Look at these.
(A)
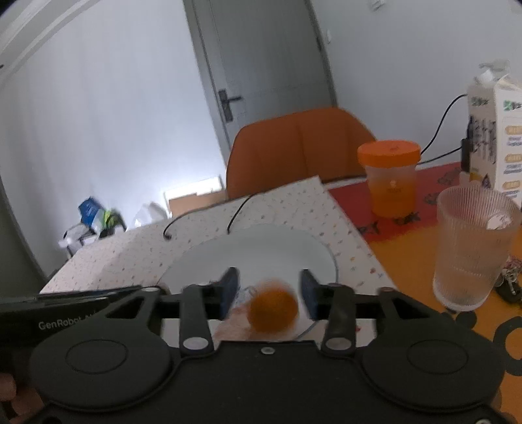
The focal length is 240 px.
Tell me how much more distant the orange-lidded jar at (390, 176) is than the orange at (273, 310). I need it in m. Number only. 0.19
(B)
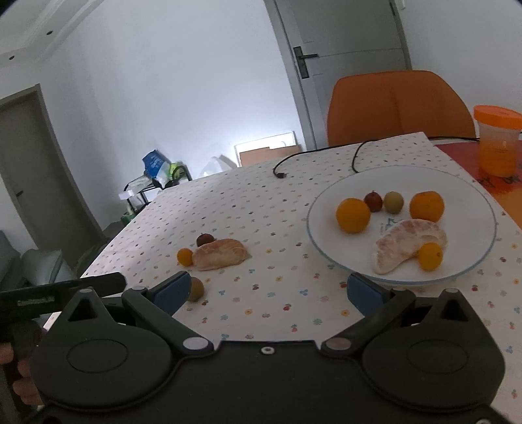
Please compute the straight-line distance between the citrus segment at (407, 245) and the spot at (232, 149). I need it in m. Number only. 1.78
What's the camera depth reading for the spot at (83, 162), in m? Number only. 2.10
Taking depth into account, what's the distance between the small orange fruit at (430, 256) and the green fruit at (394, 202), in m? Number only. 0.10
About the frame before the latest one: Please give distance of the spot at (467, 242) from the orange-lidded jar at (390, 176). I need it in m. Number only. 0.19
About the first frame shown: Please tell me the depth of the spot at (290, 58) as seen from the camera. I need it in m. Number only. 1.44
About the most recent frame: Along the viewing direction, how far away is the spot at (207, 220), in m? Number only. 0.40
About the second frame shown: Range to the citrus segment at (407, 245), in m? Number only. 0.20
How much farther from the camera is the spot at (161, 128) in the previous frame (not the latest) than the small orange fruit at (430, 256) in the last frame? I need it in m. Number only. 1.40
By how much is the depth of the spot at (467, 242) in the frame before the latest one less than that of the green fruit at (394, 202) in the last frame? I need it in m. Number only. 0.12
